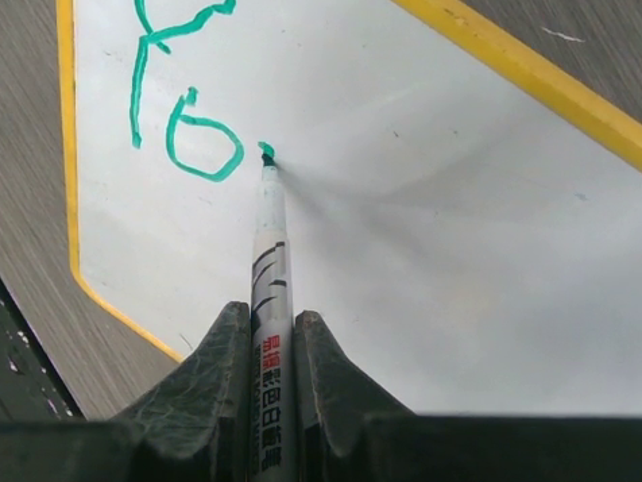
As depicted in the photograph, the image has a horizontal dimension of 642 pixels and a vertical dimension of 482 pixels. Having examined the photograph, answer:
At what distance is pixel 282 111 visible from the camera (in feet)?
0.521

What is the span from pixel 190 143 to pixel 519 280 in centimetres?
10.8

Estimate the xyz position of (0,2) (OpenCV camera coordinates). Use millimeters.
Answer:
(-201, -150, 353)

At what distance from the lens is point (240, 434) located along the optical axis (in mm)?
102

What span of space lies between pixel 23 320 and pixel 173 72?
27.4 centimetres

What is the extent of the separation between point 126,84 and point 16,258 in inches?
9.36

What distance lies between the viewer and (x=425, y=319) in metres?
0.195

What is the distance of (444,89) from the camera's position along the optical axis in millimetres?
132

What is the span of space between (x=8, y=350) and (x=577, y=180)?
36.7 centimetres

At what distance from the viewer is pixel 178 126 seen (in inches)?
7.25

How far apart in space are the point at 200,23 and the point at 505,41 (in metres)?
0.076

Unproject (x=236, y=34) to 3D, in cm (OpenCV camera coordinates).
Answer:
(-2.1, -5.2, 14.8)

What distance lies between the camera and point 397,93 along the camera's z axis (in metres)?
0.138

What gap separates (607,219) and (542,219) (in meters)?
0.014

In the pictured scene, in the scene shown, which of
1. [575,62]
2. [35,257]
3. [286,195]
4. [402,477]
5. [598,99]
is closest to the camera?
[402,477]

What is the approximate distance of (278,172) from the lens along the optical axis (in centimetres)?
17.5

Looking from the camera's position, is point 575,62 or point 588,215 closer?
point 588,215

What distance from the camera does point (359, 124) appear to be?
15.0cm

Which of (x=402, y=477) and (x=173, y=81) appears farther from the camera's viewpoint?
(x=173, y=81)

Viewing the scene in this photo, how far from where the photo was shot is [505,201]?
0.147m

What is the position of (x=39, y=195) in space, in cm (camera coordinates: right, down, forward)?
(-18.0, -2.9, 36.3)

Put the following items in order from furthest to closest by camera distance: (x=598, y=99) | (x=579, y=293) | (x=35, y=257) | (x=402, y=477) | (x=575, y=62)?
(x=35, y=257)
(x=575, y=62)
(x=579, y=293)
(x=598, y=99)
(x=402, y=477)

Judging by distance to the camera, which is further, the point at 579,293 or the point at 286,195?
the point at 286,195
